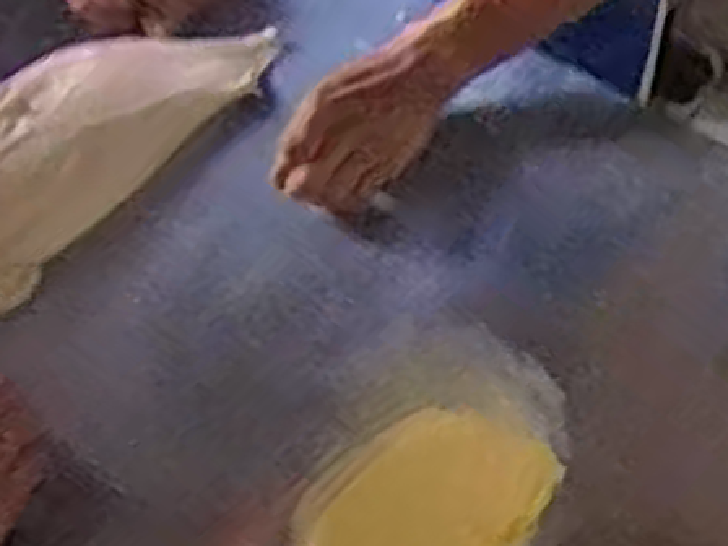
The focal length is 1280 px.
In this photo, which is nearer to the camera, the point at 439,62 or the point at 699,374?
the point at 699,374

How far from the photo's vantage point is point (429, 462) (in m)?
0.703

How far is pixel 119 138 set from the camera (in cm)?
86.2

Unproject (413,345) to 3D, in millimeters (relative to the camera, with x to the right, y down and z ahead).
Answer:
(31, 45, 786)

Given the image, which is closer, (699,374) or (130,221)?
(699,374)

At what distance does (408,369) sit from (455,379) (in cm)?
3.0

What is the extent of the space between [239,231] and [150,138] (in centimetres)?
10.0

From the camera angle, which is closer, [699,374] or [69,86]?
[699,374]

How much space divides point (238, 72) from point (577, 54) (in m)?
0.243

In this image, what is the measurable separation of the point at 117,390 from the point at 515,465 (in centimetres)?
24.1

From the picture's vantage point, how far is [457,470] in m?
0.701

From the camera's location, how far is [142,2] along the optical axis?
1021mm

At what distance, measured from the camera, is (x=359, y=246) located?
0.818 m

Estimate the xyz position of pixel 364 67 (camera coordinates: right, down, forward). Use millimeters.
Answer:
(1, -133, 831)

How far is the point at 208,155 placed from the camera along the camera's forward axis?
0.877 metres

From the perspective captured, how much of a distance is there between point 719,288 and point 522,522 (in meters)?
0.214

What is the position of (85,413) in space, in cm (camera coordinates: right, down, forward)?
(-16.2, 8.2, 75.3)

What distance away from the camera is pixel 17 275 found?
81.7 centimetres

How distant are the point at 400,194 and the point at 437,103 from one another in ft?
0.225

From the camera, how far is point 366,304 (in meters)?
0.798

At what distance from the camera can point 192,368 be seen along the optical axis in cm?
78.1
